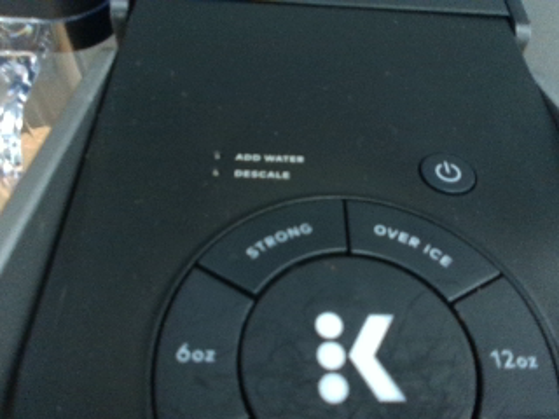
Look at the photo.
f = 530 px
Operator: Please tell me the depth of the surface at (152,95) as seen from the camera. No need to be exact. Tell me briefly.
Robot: Seen from the camera, the surface at (152,95) lies at a depth of 0.13 m.
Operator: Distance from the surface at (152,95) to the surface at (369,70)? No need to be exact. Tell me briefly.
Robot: The distance separating the surface at (369,70) and the surface at (152,95) is roughly 0.05 m.
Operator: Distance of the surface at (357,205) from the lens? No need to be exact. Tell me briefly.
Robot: The depth of the surface at (357,205) is 0.11 m.
